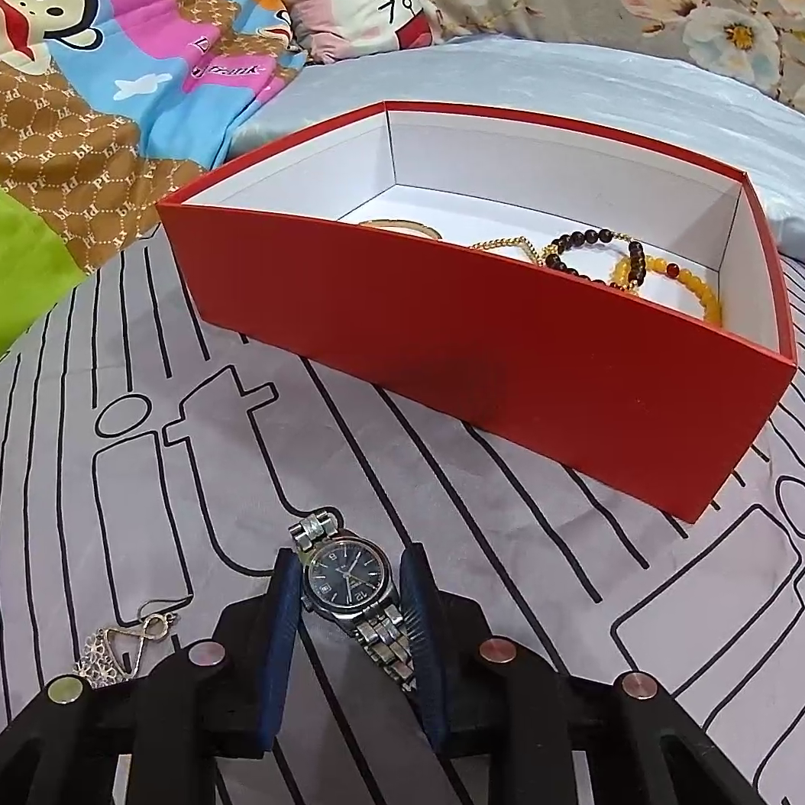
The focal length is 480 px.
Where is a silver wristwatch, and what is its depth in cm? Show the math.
Location: (349, 580)
Edges: (338, 625), (389, 563)
Apparent size = √((389 - 338)² + (625 - 563)²) = 80 px
Actual size ≈ 2.1 cm
Distance from the camera = focal length × actual size / apparent size = 480 × 2.1 / 80 = 12.6 cm
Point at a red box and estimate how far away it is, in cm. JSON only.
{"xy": [629, 390], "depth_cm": 10.2}
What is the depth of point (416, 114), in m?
0.243
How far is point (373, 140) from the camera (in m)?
0.258
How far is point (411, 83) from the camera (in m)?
0.405
